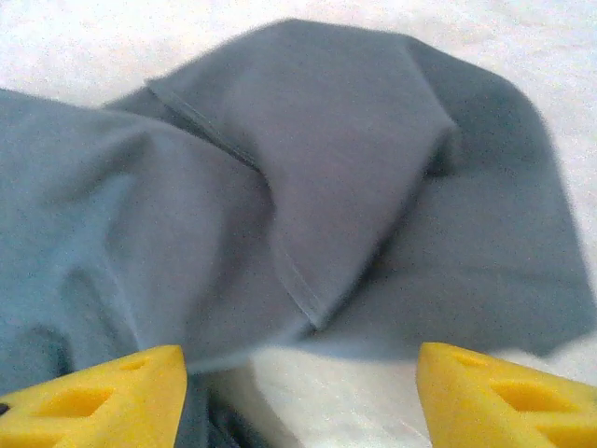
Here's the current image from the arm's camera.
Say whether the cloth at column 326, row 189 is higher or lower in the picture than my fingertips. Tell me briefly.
In the picture, the cloth at column 326, row 189 appears higher than the fingertips.
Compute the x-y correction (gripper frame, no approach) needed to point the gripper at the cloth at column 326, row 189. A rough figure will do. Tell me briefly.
The gripper should go 1cm to the right and 4cm up.
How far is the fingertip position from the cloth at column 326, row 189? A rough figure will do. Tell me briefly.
I estimate 5cm.
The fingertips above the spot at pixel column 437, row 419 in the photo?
Yes.
